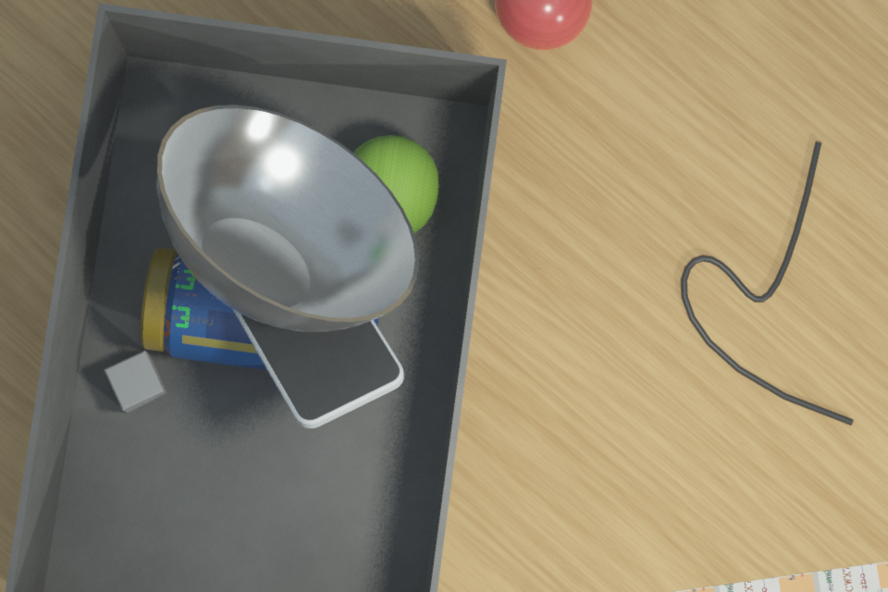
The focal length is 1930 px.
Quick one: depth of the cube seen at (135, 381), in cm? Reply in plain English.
Its depth is about 128 centimeters.
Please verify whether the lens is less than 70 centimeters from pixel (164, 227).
no
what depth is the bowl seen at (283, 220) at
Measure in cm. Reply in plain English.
Looks like 124 centimeters.
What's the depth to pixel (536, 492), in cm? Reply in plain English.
Around 131 centimeters.
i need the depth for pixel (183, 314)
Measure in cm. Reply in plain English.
124 centimeters, roughly.
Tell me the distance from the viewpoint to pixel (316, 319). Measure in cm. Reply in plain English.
Its depth is about 112 centimeters.
